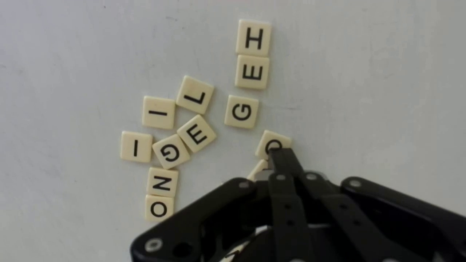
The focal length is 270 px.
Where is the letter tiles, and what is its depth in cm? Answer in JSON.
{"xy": [197, 133], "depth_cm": 16.8}
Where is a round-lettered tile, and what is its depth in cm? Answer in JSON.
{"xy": [269, 141], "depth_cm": 17.6}
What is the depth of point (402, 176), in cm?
18.8
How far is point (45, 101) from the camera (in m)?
0.163
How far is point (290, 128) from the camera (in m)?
0.175
